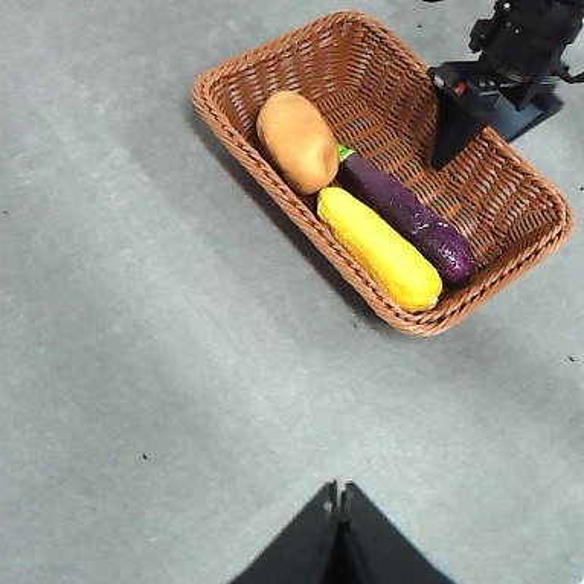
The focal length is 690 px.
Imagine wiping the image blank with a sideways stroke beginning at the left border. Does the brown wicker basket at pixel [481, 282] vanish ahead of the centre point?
No
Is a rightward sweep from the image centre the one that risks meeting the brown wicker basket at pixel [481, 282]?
Yes
